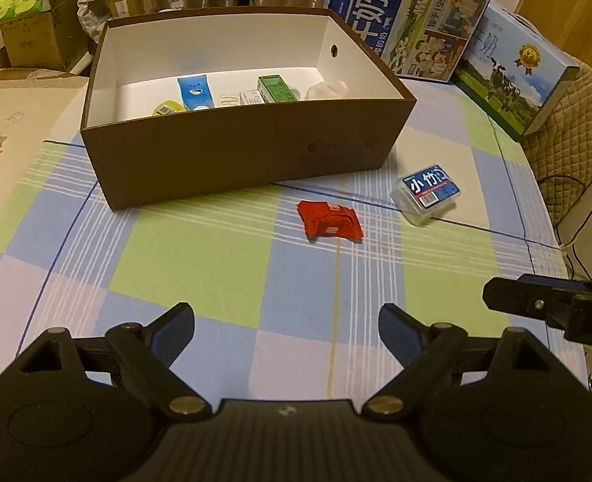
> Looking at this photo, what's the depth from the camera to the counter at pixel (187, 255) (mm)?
327 mm.
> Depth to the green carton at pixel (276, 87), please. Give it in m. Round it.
0.40 m.
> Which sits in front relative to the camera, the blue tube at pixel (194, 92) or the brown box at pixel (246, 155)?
The brown box.
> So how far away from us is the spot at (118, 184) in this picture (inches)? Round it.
12 in.
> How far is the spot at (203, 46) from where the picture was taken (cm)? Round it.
44 cm.
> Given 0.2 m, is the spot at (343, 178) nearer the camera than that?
No.
